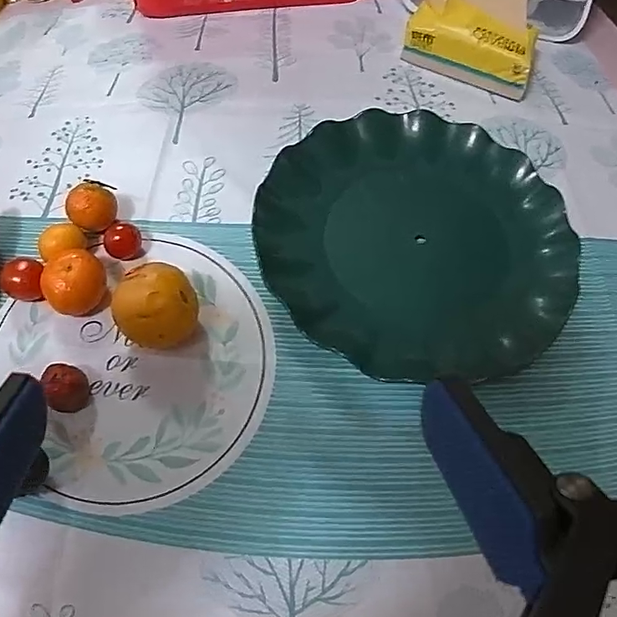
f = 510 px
Question: If the camera's near clipping plane were pushed steadily outward, which of the yellow tissue pack or the fruit at (155, 305) would get clipped first?
Answer: The fruit.

Question: If this image were projected onto a thin translucent screen, which side of the yellow tissue pack would the fruit at (155, 305) seem to be on, right or left, to someone standing beside the projector?
Answer: Left.

Question: Which side of the yellow tissue pack would you tap to send it away from the middle of the picture, left or right?
Answer: Left.

Question: Would the fruit at (155, 305) have to move leftward in the picture to reach its centre?
Answer: No.

